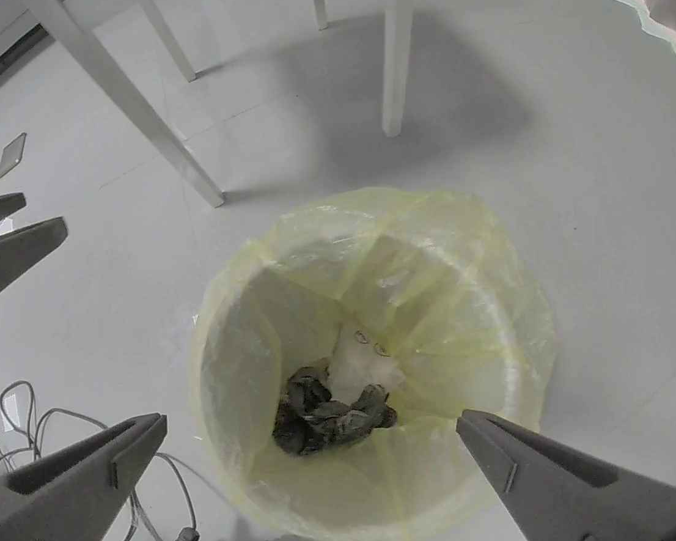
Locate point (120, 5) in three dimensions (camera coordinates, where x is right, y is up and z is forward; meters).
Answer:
(-0.187, 0.234, 0.186)

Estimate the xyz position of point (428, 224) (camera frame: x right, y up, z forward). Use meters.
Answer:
(0.067, 0.033, 0.228)

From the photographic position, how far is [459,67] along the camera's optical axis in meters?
0.568

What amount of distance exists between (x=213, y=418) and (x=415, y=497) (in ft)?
0.501

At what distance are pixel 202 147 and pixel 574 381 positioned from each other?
76.5 centimetres

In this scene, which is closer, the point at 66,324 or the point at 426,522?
the point at 426,522

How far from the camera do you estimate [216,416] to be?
0.687 feet

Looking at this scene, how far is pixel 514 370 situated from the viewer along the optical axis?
203 mm

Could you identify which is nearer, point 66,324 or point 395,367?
point 395,367

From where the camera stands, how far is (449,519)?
0.563 feet

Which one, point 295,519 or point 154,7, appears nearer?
point 295,519

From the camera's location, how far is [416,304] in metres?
0.270

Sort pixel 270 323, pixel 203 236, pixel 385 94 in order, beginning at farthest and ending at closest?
pixel 203 236 > pixel 385 94 > pixel 270 323

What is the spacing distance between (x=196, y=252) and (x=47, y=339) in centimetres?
39.1

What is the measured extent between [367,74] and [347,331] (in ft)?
1.660

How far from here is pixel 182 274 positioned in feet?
1.632

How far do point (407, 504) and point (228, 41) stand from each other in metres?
0.927

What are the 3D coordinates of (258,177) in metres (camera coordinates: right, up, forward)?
(-0.140, 0.164, 0.535)

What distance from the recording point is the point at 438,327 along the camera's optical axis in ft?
0.862

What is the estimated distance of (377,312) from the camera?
0.314 meters

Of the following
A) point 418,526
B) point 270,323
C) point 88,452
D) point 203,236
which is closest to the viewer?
point 88,452

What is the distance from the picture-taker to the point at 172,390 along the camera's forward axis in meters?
0.444

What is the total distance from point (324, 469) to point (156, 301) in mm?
401
